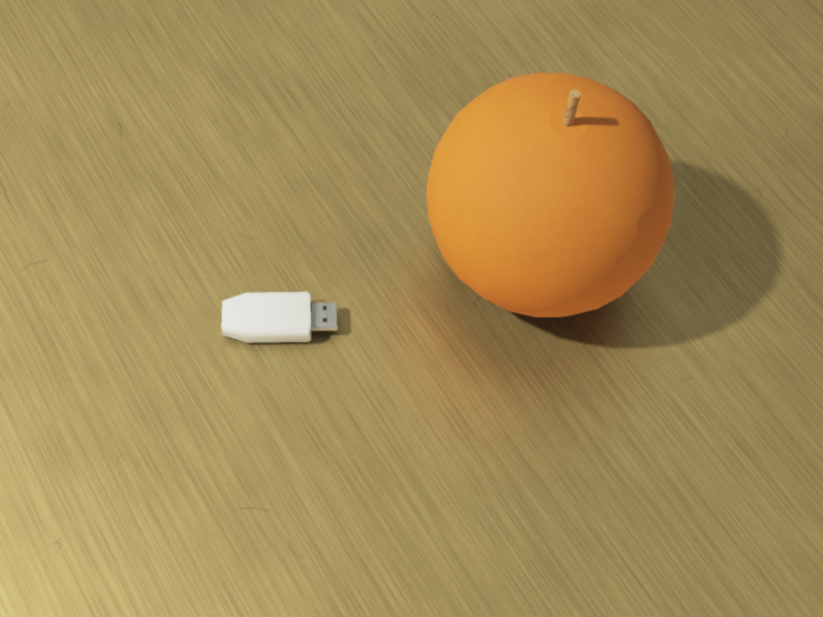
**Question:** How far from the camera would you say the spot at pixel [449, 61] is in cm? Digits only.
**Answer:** 38.0

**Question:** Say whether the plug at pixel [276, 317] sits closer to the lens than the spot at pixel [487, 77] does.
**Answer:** Yes.

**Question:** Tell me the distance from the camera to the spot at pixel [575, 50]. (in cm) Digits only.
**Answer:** 38.6

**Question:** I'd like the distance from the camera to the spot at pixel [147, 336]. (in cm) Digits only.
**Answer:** 32.4

